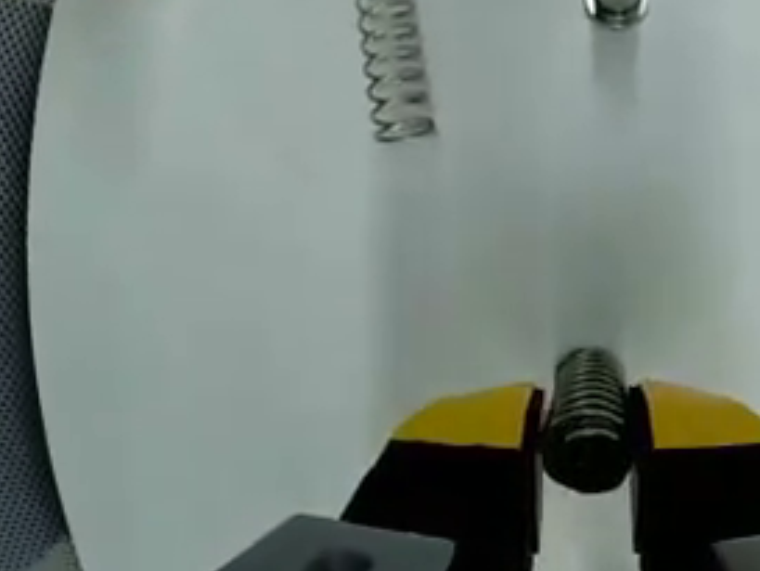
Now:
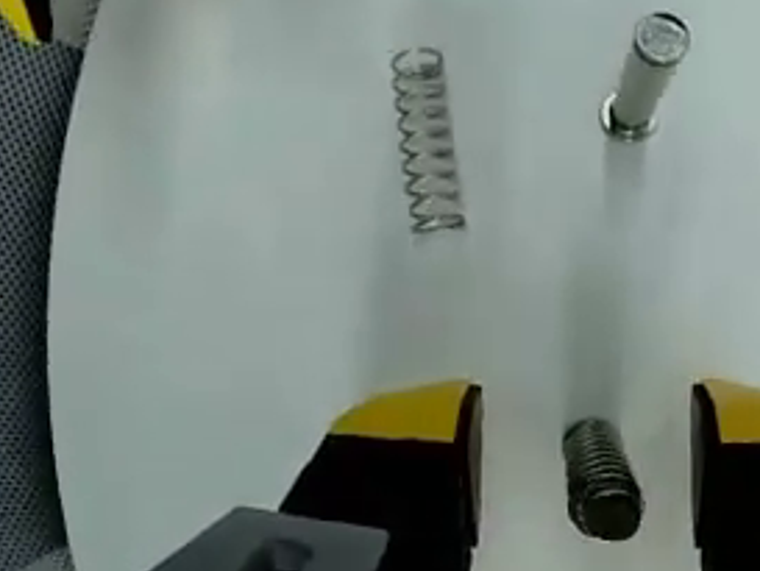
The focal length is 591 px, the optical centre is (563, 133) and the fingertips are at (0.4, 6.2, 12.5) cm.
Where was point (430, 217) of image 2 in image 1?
[394, 123]
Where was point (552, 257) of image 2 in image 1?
[534, 164]
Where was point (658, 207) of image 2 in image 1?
[655, 104]
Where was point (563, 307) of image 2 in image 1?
[549, 221]
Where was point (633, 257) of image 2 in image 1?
[627, 162]
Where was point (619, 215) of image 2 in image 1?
[611, 114]
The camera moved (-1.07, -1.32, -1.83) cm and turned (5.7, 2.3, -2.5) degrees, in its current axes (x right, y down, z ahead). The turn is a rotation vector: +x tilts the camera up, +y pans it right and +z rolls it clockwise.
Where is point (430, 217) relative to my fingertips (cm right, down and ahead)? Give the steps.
Same point in image 1: (394, 123)
Lens distortion: small
Without the rotation = (394, 123) rotated by (-5.7, -2.3, 2.5) degrees = (367, 174)
Disparity in x = 367 - 430 = -63 px
Pixels from centre = 367 - 563 = -196 px
Depth = (focal length * move right - pixels from centre * move ahead) / disparity = (591 * (-1.07) - (-196) * (-1.83)) / (-63) = (-632.37 - 358.68) / (-63) = -991.05 / (-63) = 15.7 cm
Right of the camera = (x - centre x) * depth / focal length = (430 - 563) * 15.7 / 591 = -3.5 cm
Down from the camera = (y - centre y) * depth / focal length = (217 - 133) * 15.7 / 591 = 2.2 cm
Offset = (right, down, depth) - fingertips = (-3.5, 2.2, 15.7) - (0.4, 6.2, 12.5) = (-3.9, -4.0, 3.2) cm
Would closing now pinch that exact spot? no
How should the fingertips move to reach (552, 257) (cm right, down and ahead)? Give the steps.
Same point in image 1: (534, 164)
Lens distortion: small
Without the rotation = (534, 164) rotated by (-5.7, -2.3, 2.5) degrees = (507, 222)
Disparity in x = 507 - 552 = -45 px
Pixels from centre = 507 - 563 = -56 px
Depth = (focal length * move right - pixels from centre * move ahead) / disparity = (591 * (-1.07) - (-56) * (-1.83)) / (-45) = (-632.37 - 102.48) / (-45) = -734.85 / (-45) = 16.3 cm
Right of the camera = (x - centre x) * depth / focal length = (552 - 563) * 16.3 / 591 = -0.3 cm
Down from the camera = (y - centre y) * depth / focal length = (257 - 133) * 16.3 / 591 = 3.4 cm
Offset = (right, down, depth) - fingertips = (-0.3, 3.4, 16.3) - (0.4, 6.2, 12.5) = (-0.7, -2.8, 3.8) cm
Would closing now pinch that exact spot? no
